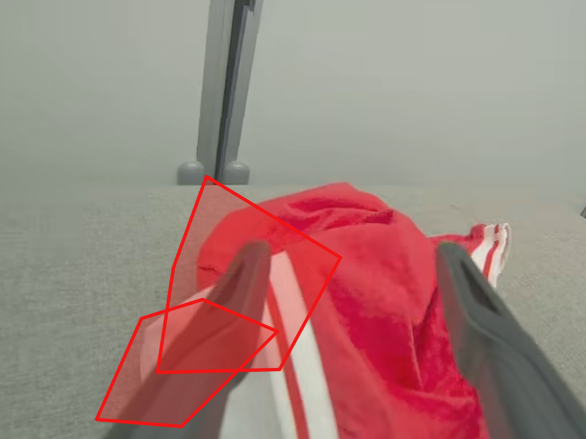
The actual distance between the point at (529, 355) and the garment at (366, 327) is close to 104mm.
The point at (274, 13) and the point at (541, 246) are 452mm apart.
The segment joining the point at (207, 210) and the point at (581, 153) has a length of 985mm.
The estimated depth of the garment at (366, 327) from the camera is 167mm.
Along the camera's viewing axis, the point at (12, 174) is 614mm out.
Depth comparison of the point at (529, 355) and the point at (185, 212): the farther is the point at (185, 212).
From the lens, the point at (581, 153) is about 959mm away.
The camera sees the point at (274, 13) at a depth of 593mm.
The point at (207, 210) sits 365mm from the camera.
